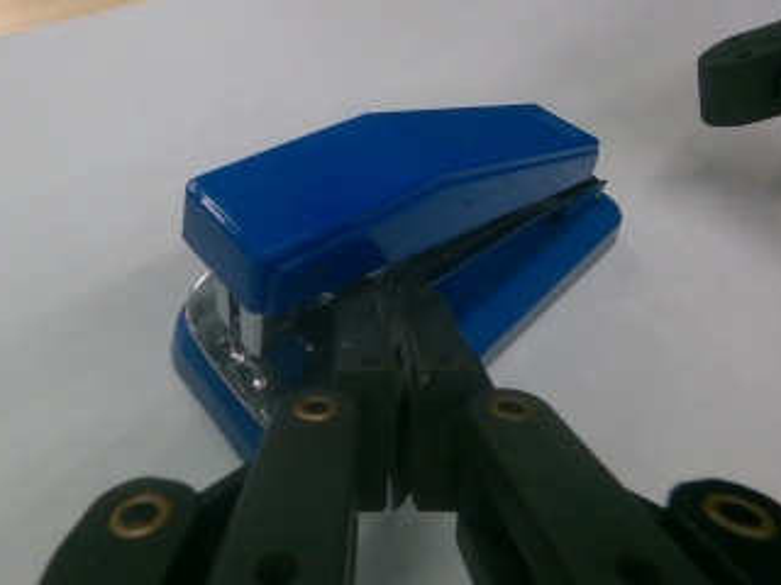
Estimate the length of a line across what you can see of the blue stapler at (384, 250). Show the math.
Actual size ≈ 11.1 cm
Opposite edges: (177, 336), (594, 164)
Size in the image = √((594 − 177)² + (336 − 164)²) = 451 px
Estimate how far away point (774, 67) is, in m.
0.160
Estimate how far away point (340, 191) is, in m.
0.088
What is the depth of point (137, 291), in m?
0.141
